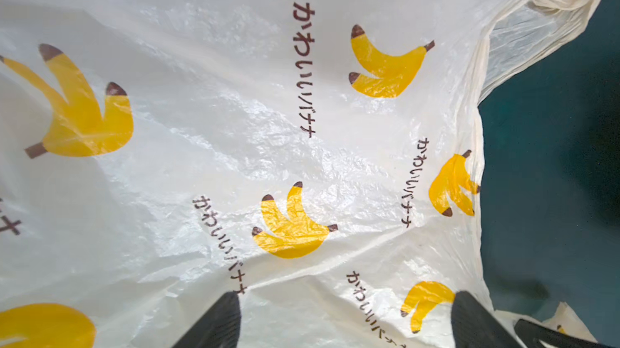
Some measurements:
The end effector points straight at the plastic bag near column 220, row 84 after shifting 69 millimeters left and 52 millimeters up.
Measured from the camera, the plastic bag near column 220, row 84 is 159 millimeters away.
